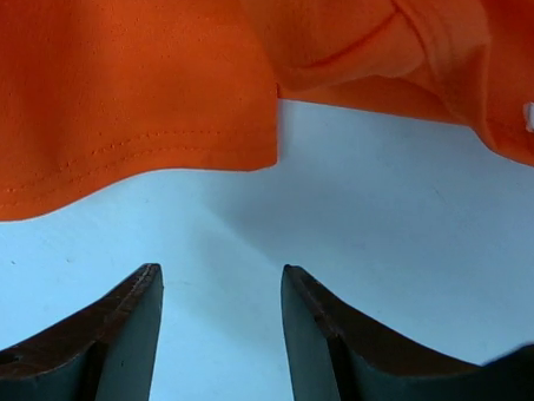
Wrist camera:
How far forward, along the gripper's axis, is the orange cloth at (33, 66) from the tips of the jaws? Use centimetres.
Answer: 3.6
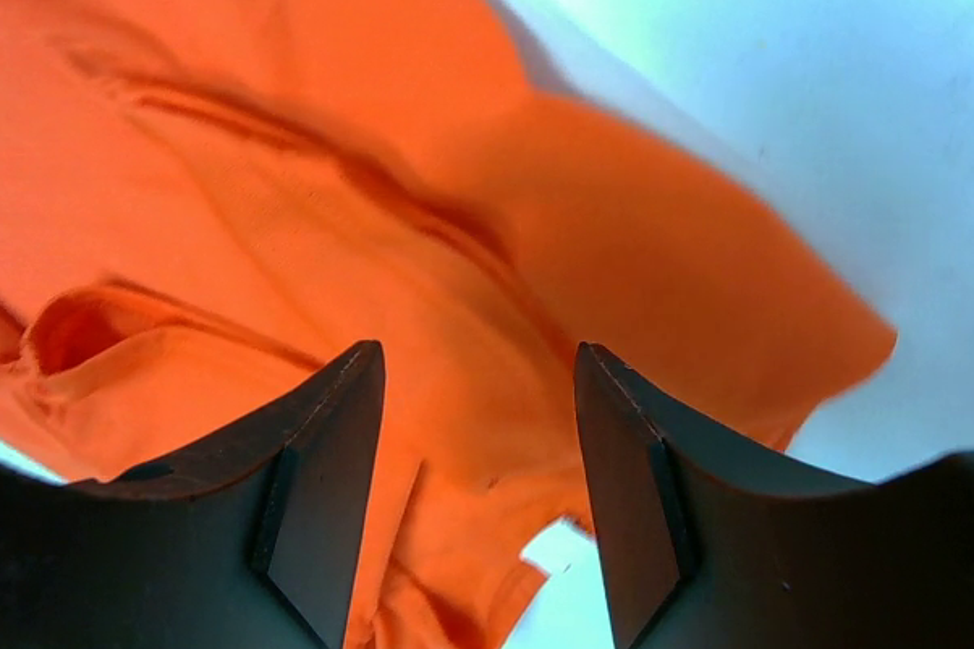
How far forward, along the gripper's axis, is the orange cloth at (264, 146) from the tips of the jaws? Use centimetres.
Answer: 5.2
